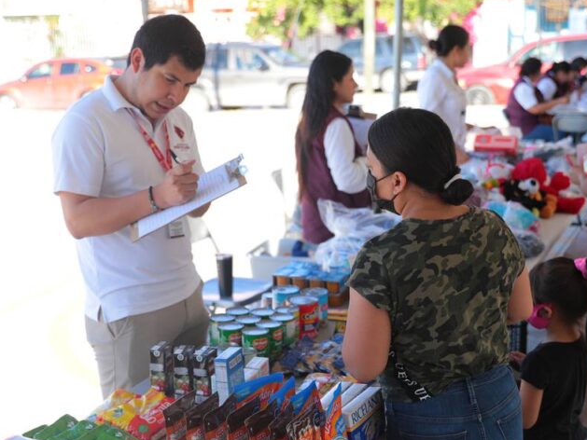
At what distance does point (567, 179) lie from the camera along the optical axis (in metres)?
4.84

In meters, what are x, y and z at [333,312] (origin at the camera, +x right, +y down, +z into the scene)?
(0.15, 0.35, 3.05)

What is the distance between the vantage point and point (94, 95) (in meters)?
2.37

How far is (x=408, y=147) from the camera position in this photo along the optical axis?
5.99ft

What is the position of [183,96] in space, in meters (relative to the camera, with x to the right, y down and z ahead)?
(-0.32, -0.37, 2.42)

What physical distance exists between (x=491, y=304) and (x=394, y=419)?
0.38 m

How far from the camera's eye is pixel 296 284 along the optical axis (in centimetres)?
328

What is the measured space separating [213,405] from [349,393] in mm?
376

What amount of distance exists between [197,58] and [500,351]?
1198 mm

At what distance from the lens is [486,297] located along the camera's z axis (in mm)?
1863

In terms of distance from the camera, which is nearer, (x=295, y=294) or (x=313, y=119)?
(x=295, y=294)

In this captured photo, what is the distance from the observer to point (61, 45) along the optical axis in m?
26.6

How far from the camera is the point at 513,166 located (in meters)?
5.12

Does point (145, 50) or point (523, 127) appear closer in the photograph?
point (145, 50)

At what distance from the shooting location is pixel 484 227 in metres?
1.86

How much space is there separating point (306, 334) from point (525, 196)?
87.5 inches

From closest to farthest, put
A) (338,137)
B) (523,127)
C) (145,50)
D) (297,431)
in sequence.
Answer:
(297,431)
(145,50)
(338,137)
(523,127)

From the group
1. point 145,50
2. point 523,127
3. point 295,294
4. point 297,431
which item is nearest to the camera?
point 297,431

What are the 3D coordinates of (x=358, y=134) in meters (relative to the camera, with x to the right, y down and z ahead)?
(0.33, -0.44, 4.07)

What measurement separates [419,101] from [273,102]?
13.6 m

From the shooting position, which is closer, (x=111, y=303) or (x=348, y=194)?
(x=111, y=303)

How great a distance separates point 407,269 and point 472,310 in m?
0.21

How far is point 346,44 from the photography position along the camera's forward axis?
2172 centimetres
